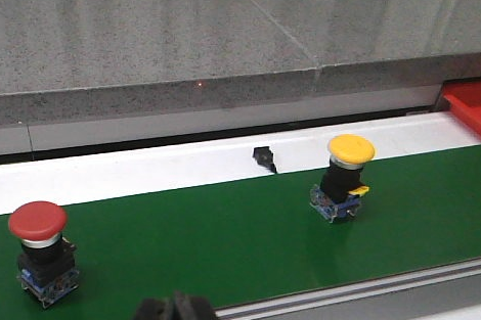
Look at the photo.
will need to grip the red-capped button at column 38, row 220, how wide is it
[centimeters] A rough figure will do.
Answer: Probably around 4 cm.
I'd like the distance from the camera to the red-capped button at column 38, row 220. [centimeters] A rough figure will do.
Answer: 34 cm or so.
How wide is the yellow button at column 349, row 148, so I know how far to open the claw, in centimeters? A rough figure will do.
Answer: 4 cm or so.
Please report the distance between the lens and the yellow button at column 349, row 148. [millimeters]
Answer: I'd estimate 410 mm.
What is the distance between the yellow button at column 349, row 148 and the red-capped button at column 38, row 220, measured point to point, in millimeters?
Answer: They're about 252 mm apart.
